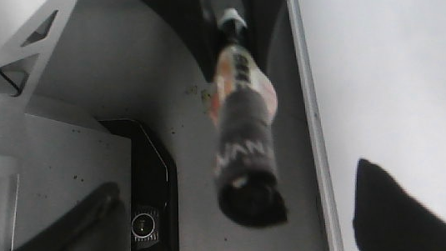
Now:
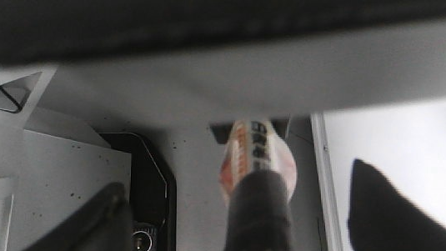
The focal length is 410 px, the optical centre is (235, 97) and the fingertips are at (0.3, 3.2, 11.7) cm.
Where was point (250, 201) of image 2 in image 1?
[233, 110]
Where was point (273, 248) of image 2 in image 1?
[252, 139]
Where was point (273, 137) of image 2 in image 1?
[255, 70]
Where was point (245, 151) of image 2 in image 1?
[229, 77]
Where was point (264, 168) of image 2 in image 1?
[245, 87]
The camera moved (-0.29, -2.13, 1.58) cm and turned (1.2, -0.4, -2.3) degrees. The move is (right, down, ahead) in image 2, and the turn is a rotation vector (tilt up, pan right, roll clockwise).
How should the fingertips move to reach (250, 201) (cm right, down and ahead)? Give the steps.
In image 1: (233, 110)
Lens distortion: small
With the camera's turn undone = (233, 110) rotated by (-1.2, 0.4, 2.3) degrees = (235, 119)
Disparity in y = 119 - 201 = -82 px
Pixels from centre = 119 - 97 = 22 px
Depth = (focal length × move down - pixels from centre × move ahead) / disparity = (410 × (-2.13) - 22 × 1.58) / (-82) = (-873.3 - 34.76) / (-82) = -908.06 / (-82) = 11.1 cm
Right of the camera = (x - centre x) × depth / focal length = (250 - 235) × 11.1 / 410 = 0.4 cm
Down from the camera = (y - centre y) × depth / focal length = (201 - 97) × 11.1 / 410 = 2.8 cm
From the fingertips = (right, down, depth) - fingertips = (0.4, 2.8, 11.1) - (0.3, 3.2, 11.7) = (0.1, -0.4, -0.6) cm
Would closing now pinch that exact spot? yes
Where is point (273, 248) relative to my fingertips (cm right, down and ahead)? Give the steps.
In image 1: (252, 139)
Lens distortion: small
With the camera's turn undone = (252, 139) rotated by (-1.2, 0.4, 2.3) degrees = (253, 148)
Disparity in y = 148 - 248 = -100 px
Pixels from centre = 148 - 97 = 51 px
Depth = (focal length × move down - pixels from centre × move ahead) / disparity = (410 × (-2.13) - 51 × 1.58) / (-100) = (-873.3 - 80.58) / (-100) = -953.88 / (-100) = 9.5 cm
Right of the camera = (x - centre x) × depth / focal length = (273 - 235) × 9.5 / 410 = 0.9 cm
Down from the camera = (y - centre y) × depth / focal length = (248 - 97) × 9.5 / 410 = 3.5 cm
From the fingertips = (right, down, depth) - fingertips = (0.9, 3.5, 9.5) - (0.3, 3.2, 11.7) = (0.6, 0.3, -2.2) cm
Would closing now pinch that exact spot? yes
